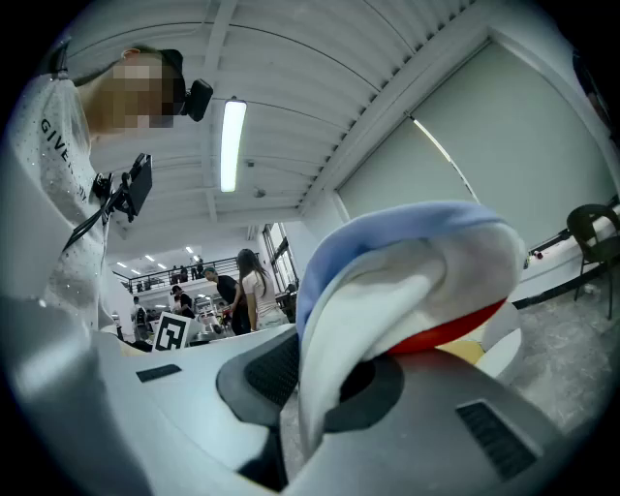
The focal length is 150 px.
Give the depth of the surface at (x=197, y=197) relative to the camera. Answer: The surface at (x=197, y=197) sits about 2.211 m away.
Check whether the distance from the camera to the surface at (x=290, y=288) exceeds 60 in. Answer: Yes.
